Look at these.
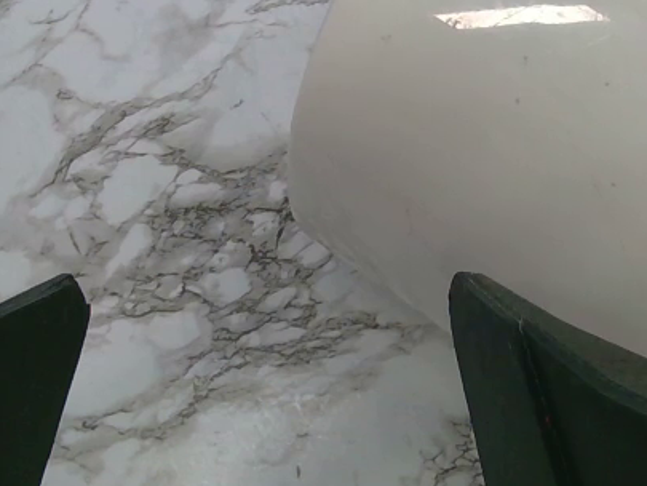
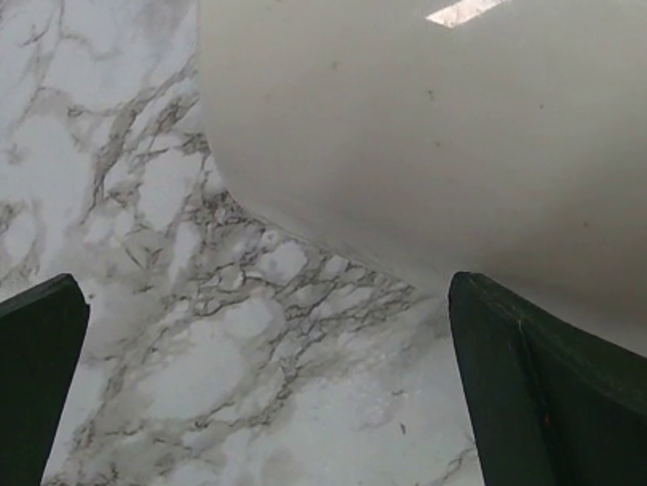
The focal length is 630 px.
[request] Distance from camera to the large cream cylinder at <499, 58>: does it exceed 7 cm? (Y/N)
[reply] Y
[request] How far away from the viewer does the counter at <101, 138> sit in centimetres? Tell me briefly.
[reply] It's 42.5 cm away.
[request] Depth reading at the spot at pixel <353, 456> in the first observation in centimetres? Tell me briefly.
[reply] Depth: 36.2 cm.
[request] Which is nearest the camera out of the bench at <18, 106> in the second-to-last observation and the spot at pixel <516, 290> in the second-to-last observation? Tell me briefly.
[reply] That would be the spot at pixel <516, 290> in the second-to-last observation.
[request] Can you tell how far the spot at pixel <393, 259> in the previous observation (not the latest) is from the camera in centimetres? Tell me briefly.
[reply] Approximately 23.8 cm.
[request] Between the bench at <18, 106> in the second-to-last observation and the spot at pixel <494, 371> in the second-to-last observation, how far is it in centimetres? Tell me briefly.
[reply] My estimate is 42.8 cm.
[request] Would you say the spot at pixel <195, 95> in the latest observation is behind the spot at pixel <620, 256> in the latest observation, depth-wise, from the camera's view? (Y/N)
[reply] Y
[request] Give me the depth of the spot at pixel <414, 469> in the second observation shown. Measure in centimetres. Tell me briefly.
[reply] I'd say 35.8 cm.
